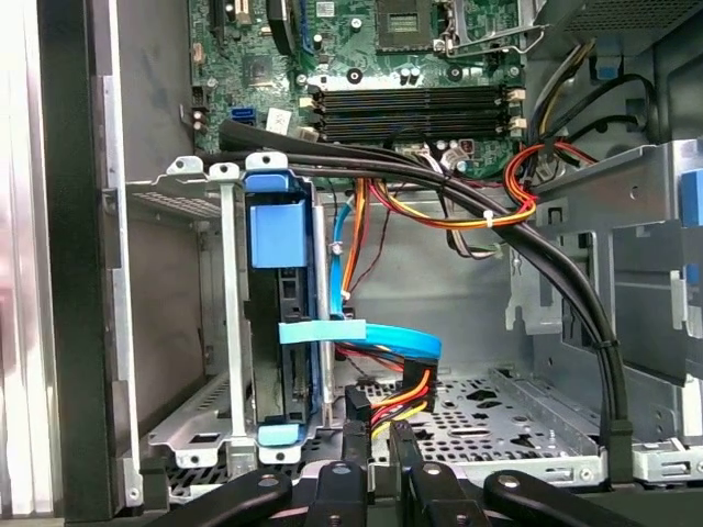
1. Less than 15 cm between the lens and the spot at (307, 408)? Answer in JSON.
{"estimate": false}
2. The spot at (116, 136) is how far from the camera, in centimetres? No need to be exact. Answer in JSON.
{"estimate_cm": 17}
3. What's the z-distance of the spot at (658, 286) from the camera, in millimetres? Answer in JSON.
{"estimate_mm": 190}
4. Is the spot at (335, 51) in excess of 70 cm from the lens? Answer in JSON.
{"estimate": false}
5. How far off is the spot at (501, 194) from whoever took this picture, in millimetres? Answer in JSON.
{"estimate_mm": 327}
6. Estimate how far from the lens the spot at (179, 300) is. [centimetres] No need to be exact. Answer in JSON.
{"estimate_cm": 29}
